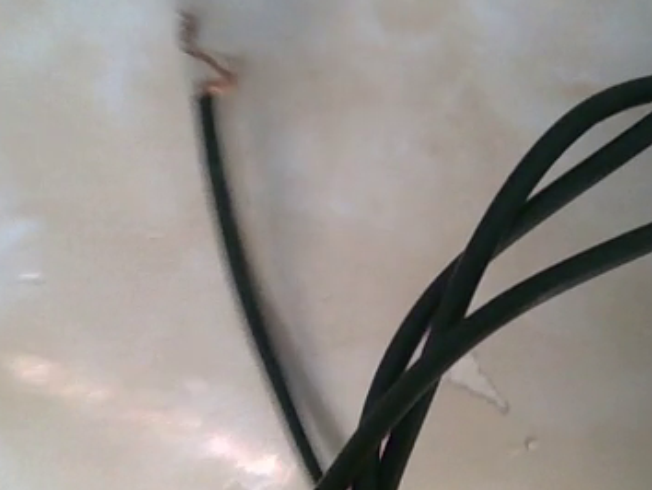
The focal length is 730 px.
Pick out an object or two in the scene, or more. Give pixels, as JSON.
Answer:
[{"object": "black cable", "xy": [558, 177]}]

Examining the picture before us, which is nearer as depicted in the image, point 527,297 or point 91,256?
point 527,297

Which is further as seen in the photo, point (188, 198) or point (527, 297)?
point (188, 198)

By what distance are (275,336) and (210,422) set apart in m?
0.019

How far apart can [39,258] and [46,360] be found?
17 mm

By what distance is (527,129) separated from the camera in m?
0.106

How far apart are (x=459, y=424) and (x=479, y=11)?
62 mm

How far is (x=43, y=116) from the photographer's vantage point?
12.0cm

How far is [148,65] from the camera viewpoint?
0.116 meters

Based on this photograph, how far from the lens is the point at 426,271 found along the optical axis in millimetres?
111

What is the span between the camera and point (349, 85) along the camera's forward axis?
0.362 feet

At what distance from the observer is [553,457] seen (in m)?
0.109

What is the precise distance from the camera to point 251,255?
11.5 centimetres

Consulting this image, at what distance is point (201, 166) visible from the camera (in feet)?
0.379

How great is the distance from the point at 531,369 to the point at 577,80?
0.043m

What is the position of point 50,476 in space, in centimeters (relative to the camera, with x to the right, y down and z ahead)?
(-4.8, 4.1, 12.6)

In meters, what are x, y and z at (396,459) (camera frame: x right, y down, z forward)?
(0.009, 0.028, 0.092)
